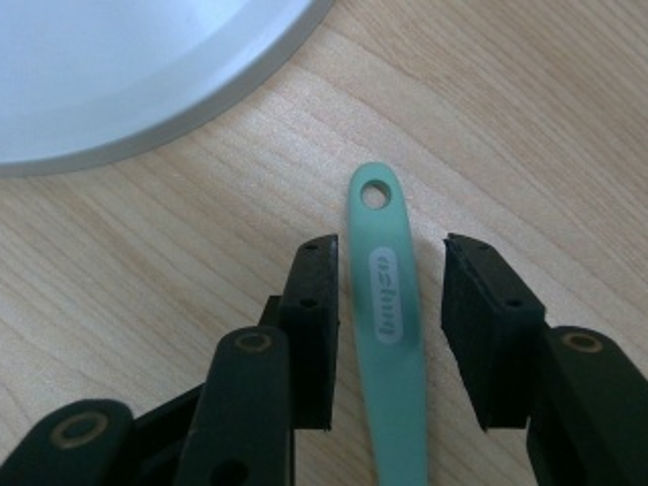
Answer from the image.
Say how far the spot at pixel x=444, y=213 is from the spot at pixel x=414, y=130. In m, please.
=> Somewhere around 0.025 meters.
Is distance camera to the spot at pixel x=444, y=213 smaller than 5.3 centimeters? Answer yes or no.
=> No
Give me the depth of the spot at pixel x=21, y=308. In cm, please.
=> 12.6 centimeters.
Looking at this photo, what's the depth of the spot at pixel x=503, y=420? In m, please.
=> Depth: 0.075 meters.
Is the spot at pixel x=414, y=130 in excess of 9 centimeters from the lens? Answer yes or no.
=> Yes
